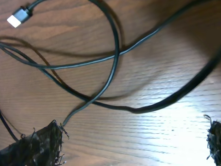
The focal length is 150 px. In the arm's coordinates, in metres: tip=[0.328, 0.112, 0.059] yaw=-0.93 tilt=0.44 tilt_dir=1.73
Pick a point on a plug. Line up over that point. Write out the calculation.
Plug: at (19, 19)
Where the gripper would land: (157, 101)
Error right in the image ~ -0.188 m
Error up in the image ~ 0.091 m
Image right, in the arm's axes = (cos(yaw), sin(yaw)) = (cos(-0.93), sin(-0.93)) = (0.598, -0.802)
Image up, in the arm's axes = (-sin(yaw), cos(yaw)) = (0.802, 0.598)
Move = error right * image right + error up * image up = -0.188 * (0.598, -0.802) + 0.091 * (0.802, 0.598) = (-0.039, 0.205) m
Goal = tip + move = (0.328, 0.112) + (-0.039, 0.205) = (0.289, 0.317) m
Length of the move = sqrt((-0.039)**2 + 0.205**2) = 0.209 m
Already lined up (within 0.02 m)? 0.209 >= 0.02, so no
